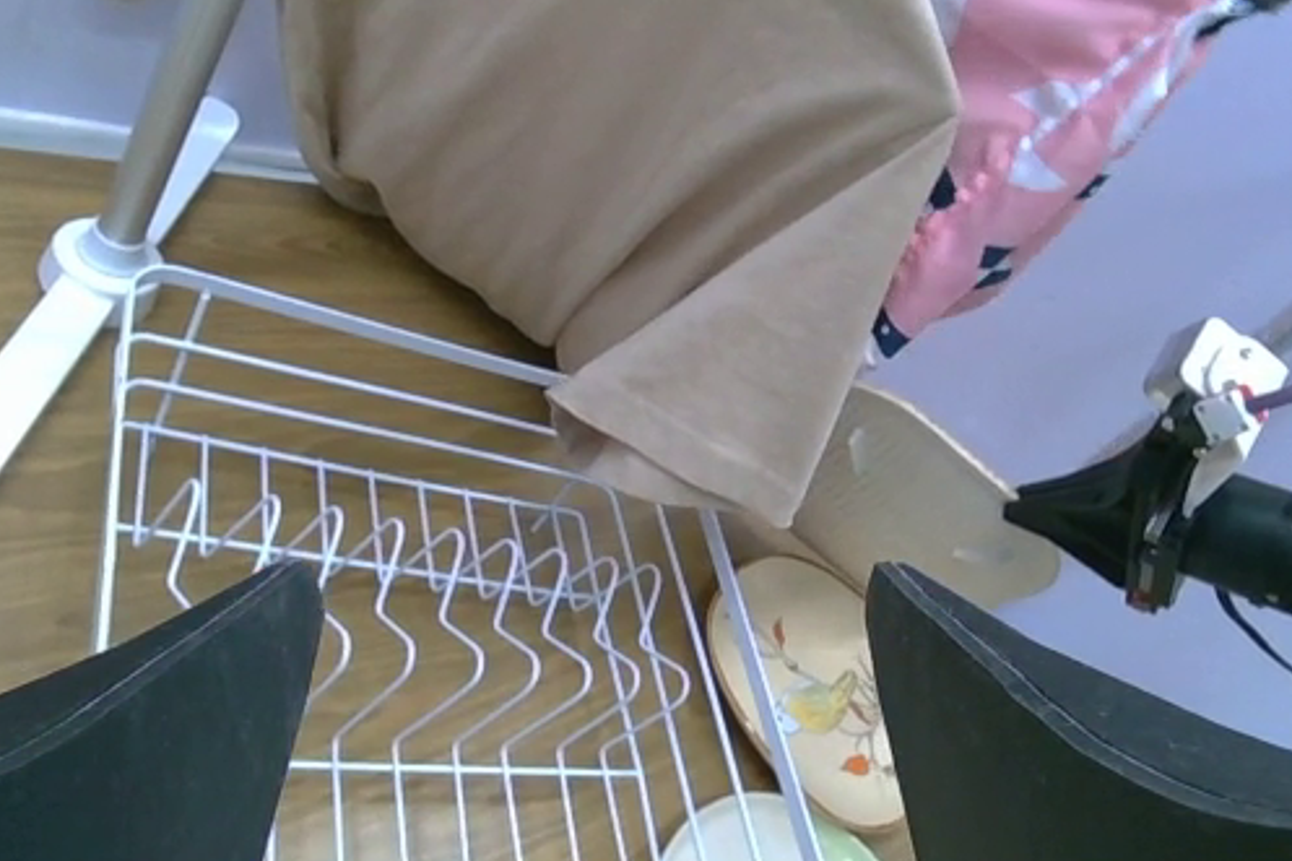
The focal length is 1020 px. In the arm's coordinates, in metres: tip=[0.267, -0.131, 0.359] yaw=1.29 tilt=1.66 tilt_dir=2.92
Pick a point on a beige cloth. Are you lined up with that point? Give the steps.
Beige cloth: at (627, 63)
Spot straight below the gripper: below the image
Gap right in the image: about 0.051 m
Gap up in the image: about 0.383 m
Image right, in the arm's axes = (cos(yaw), sin(yaw)) = (cos(1.29), sin(1.29)) = (0.277, 0.961)
Image up, in the arm's axes = (-sin(yaw), cos(yaw)) = (-0.961, 0.277)
Move = gap right * image right + gap up * image up = 0.051 * (0.277, 0.961) + 0.383 * (-0.961, 0.277) = (-0.354, 0.155) m
Goal = tip + move = (0.267, -0.131) + (-0.354, 0.155) = (-0.087, 0.024) m
Distance to move = sqrt((-0.354)^2 + 0.155^2) = 0.386 m
Lined up (within 0.02 m)? 0.386 >= 0.02, so no
